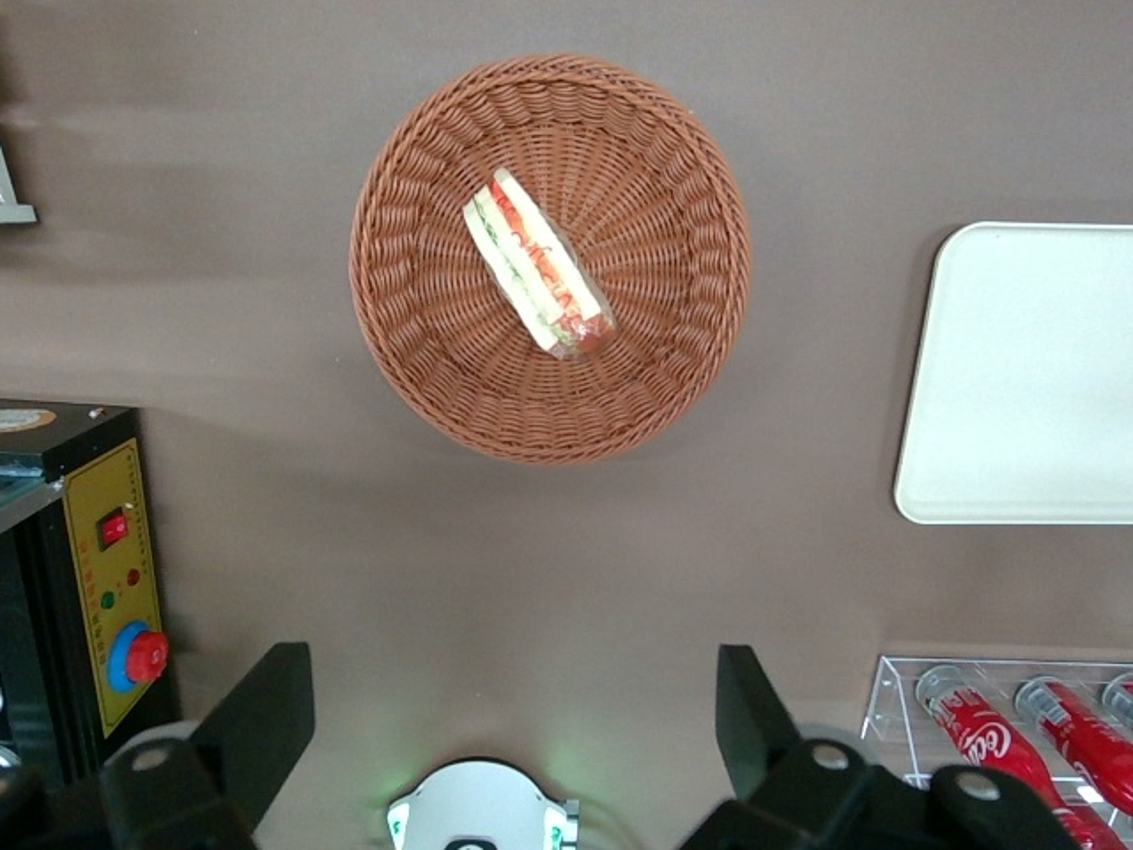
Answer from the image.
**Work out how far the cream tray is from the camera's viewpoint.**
around 59.1 centimeters

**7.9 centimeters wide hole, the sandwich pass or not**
yes

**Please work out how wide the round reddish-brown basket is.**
around 28.9 centimeters

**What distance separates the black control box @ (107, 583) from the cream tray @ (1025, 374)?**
around 79.1 centimeters

